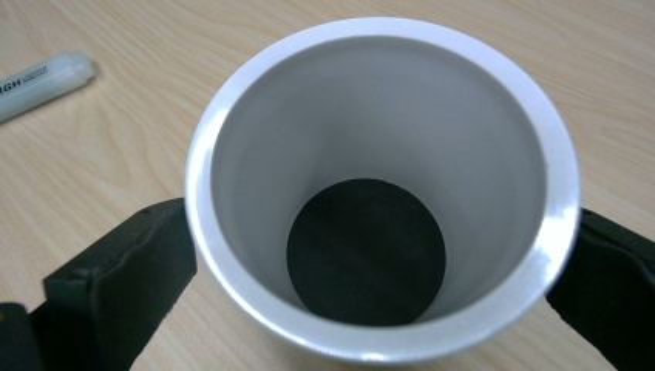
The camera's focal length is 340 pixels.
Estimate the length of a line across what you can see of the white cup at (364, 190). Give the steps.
True size ≈ 8.2 cm
Endpoints: (186, 190), (578, 190)
Apparent size = 578 - 186 = 392 px
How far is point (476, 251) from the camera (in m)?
0.09
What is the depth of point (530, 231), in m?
0.07
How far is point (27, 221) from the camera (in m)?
0.18
